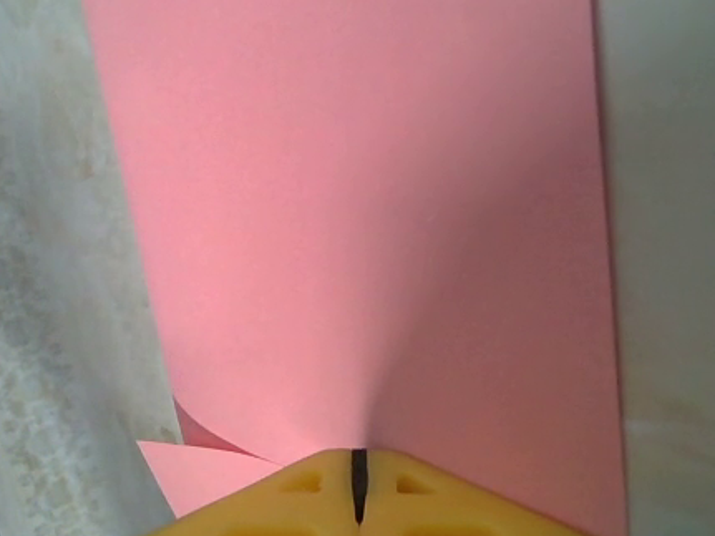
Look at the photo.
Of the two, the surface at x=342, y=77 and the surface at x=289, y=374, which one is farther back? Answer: The surface at x=289, y=374
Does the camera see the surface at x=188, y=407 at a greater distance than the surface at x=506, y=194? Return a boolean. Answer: True
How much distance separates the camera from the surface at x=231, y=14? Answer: 9.0 cm
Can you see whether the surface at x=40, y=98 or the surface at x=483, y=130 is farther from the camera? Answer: The surface at x=40, y=98
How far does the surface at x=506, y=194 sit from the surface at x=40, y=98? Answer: 15.0 cm
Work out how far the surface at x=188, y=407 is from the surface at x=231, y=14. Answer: 8.9 cm
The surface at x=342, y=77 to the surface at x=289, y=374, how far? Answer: 5.0 cm
